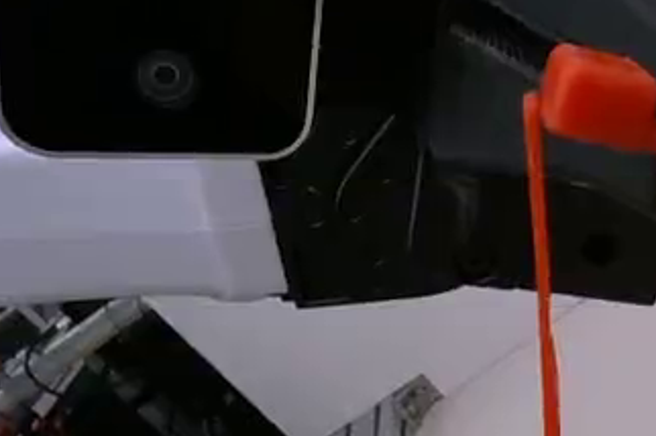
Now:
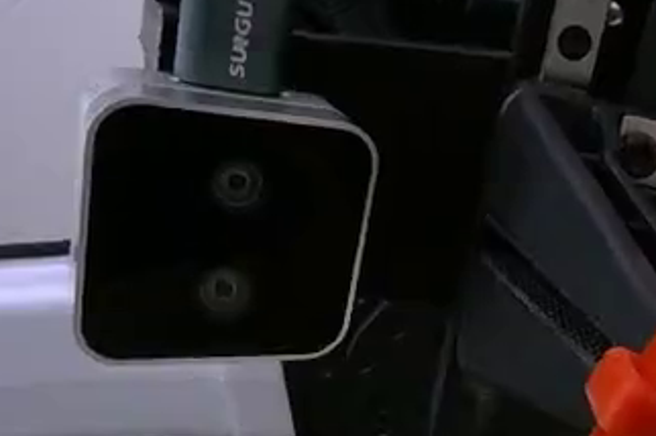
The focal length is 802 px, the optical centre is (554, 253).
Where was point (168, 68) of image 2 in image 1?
out of view
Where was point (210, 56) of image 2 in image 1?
out of view
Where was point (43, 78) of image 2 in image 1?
out of view
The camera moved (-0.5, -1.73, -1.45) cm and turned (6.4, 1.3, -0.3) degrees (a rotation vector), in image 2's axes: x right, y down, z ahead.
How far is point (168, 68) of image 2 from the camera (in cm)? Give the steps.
In image 1: out of view, so can't triangulate
Depth ≈ 12.6 cm
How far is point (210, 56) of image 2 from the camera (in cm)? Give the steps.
In image 1: out of view, so can't triangulate
Depth ≈ 12.1 cm
